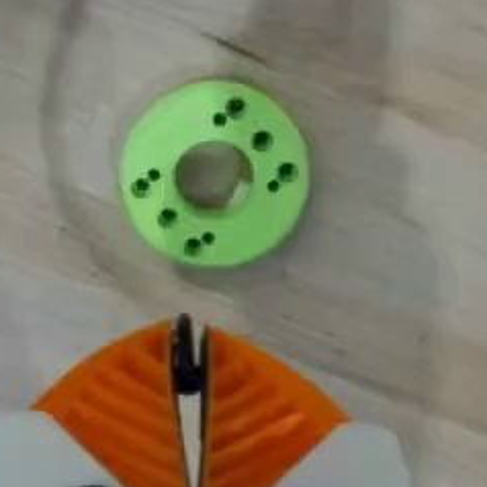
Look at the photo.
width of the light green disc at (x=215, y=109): 9 cm
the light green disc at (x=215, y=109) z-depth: 34 cm
